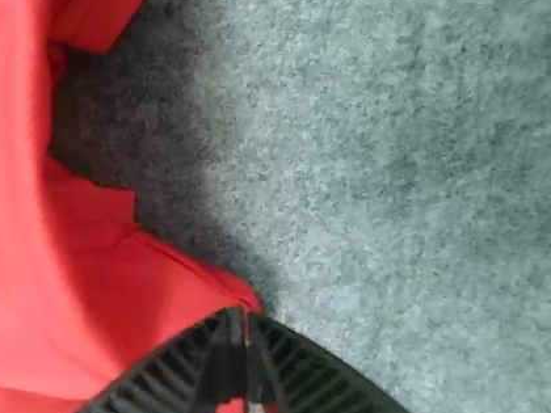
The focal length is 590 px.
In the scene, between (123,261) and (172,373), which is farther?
(123,261)

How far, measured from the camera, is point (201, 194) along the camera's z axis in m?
0.195

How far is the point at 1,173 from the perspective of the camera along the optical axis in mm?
141

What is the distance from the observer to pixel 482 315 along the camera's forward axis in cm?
17.8

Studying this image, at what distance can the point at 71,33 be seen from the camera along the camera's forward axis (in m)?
0.168

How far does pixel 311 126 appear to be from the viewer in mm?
184

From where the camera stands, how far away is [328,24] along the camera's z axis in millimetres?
180

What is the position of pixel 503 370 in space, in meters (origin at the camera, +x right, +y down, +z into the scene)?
(0.068, 0.049, 0.177)

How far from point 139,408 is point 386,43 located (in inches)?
5.01

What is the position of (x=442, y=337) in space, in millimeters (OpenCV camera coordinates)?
(52, 40, 181)

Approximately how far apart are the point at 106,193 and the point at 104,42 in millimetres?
44

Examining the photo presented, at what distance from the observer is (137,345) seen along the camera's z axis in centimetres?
15.8

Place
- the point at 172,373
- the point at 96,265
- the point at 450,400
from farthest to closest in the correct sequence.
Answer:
1. the point at 450,400
2. the point at 96,265
3. the point at 172,373

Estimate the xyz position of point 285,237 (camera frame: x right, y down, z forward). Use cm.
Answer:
(0.3, 1.0, 19.0)

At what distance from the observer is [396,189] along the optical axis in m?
0.181

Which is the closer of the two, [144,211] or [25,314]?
[25,314]

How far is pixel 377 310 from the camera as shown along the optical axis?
0.609 ft

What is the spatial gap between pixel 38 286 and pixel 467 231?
121mm

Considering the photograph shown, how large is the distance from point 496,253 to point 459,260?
0.011m

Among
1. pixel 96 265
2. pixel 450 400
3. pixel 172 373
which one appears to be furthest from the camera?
pixel 450 400

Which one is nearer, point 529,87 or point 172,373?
point 172,373

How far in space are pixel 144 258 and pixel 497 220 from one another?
0.342 feet
